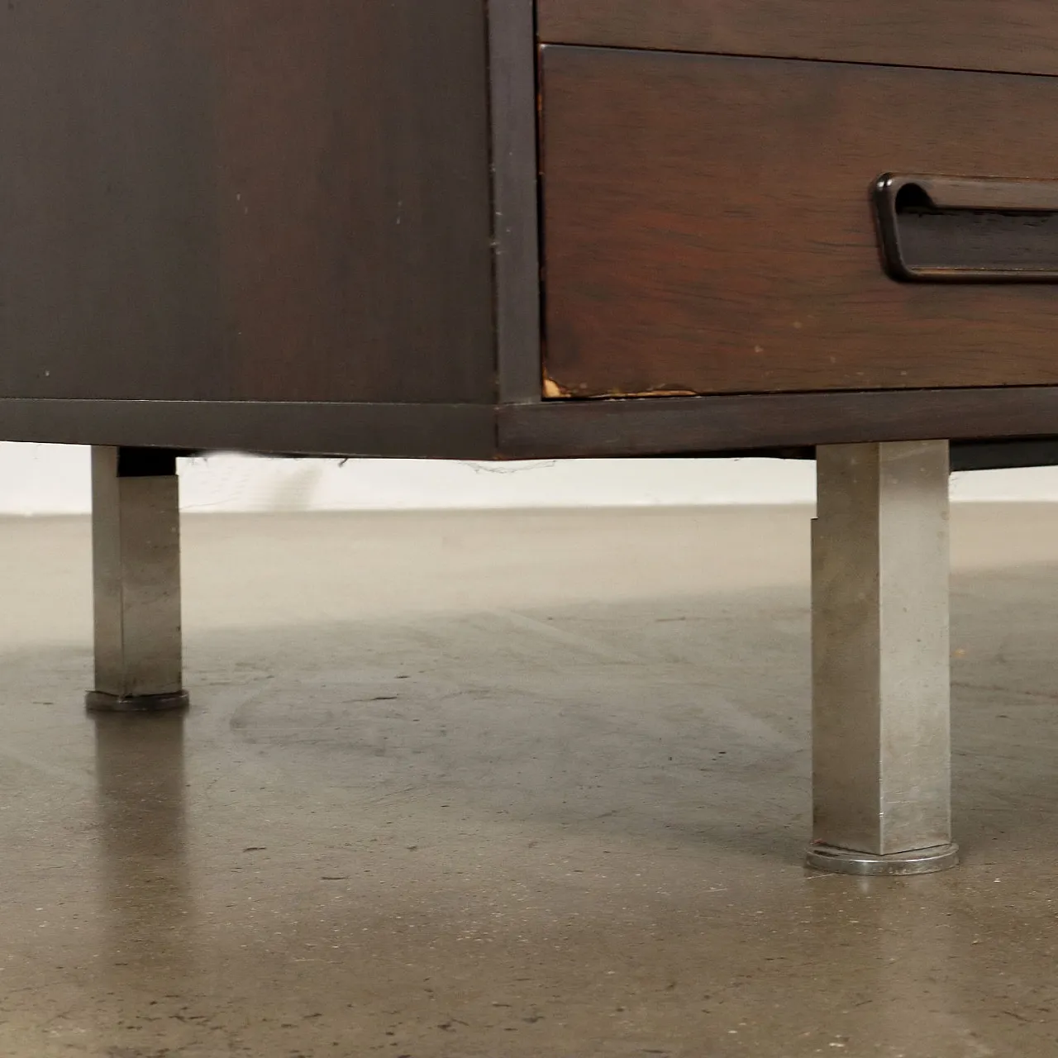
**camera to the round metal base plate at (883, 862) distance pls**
approx. 0.967 m

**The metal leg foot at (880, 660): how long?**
approx. 0.145 m

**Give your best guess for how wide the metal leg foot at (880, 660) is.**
approx. 0.045 m

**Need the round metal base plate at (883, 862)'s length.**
approx. 0.051 m

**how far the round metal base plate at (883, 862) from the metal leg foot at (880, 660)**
approx. 0.071 m

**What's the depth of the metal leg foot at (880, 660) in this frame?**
approx. 0.952 m

